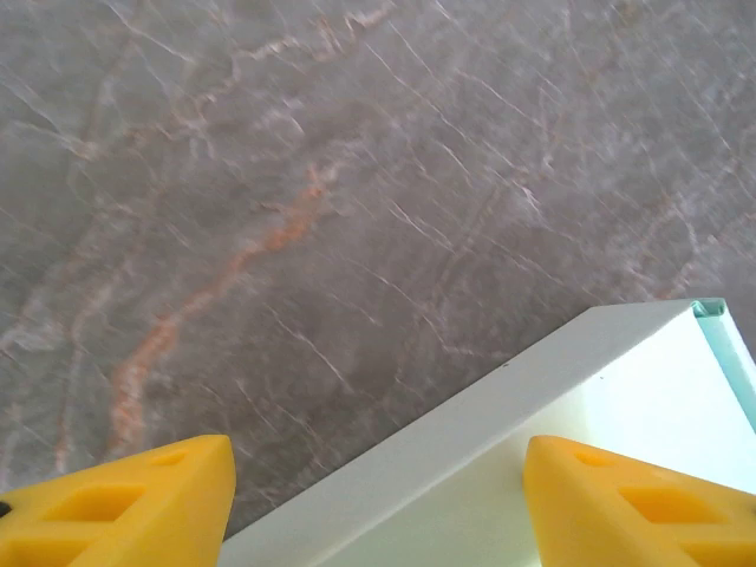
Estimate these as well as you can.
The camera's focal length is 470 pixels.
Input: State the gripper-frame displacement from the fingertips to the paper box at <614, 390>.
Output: right 2.1 in, up 0.3 in and forward 0.5 in
